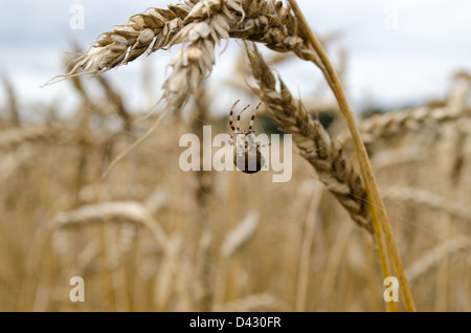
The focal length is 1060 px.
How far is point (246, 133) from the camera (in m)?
0.341
